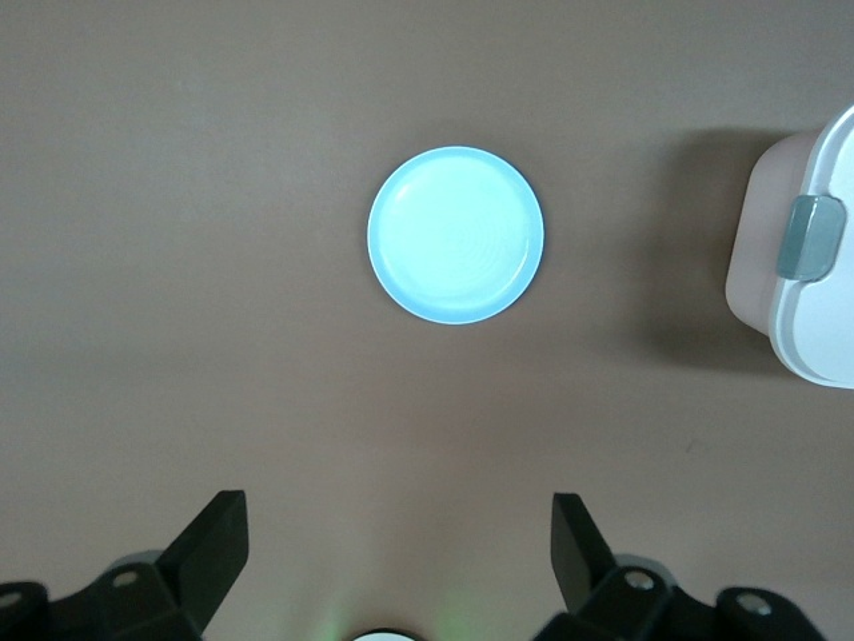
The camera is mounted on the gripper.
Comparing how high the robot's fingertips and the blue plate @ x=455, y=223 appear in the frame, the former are lower.
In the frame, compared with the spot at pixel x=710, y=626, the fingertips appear higher.
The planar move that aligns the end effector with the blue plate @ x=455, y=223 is 36 mm right and 137 mm up.
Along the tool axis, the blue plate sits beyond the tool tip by 400 mm.
